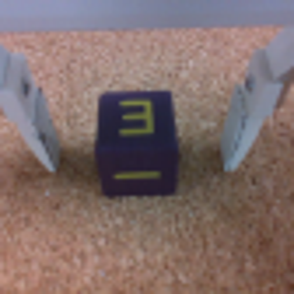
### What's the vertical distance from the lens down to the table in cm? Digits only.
14.9

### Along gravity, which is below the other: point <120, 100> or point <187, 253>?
point <187, 253>

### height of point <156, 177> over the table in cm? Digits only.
1.5

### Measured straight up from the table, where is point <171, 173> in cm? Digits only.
1.7

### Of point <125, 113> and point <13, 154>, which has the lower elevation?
point <13, 154>

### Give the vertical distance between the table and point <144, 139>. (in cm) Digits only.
3.4

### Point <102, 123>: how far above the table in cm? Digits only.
3.5

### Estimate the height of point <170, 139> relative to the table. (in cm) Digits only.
3.5

